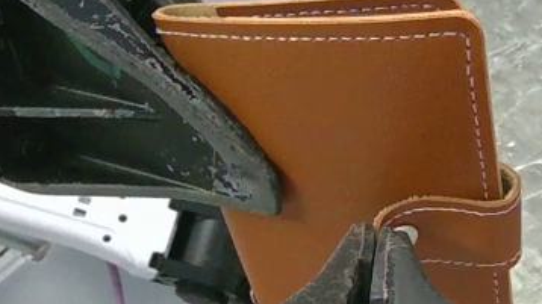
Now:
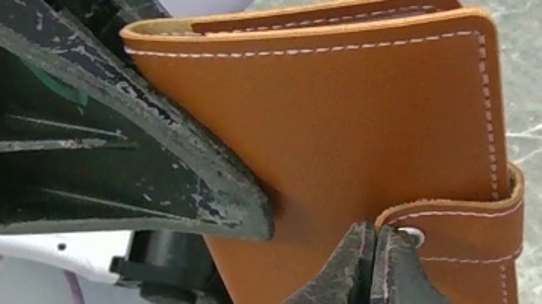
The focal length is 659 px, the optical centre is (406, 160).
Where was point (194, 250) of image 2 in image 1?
[231, 252]
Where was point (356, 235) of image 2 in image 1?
on the gripper
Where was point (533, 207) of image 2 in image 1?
out of view
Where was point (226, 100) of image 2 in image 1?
moved
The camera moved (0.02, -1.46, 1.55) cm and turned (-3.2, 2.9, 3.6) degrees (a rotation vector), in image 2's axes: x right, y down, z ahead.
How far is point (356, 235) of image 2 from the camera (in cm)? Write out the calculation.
Match in image 1: it moves with the camera, so can't triangulate
Depth ≈ 13.4 cm
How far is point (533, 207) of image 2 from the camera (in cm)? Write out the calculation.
Match in image 1: out of view, so can't triangulate
Depth ≈ 53.2 cm
